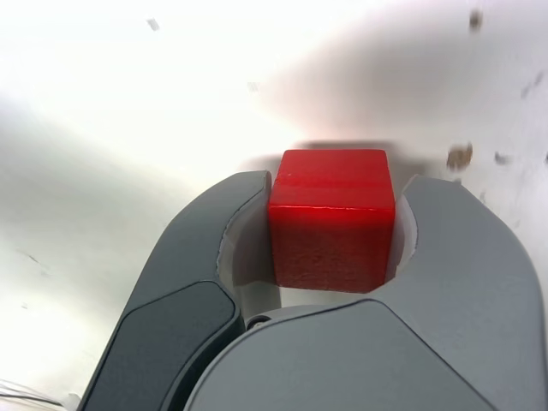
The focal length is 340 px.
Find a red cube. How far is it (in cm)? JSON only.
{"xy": [331, 197], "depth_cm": 10.8}
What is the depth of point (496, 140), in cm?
14.4
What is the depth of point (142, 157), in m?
0.181
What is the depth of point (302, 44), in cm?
13.6
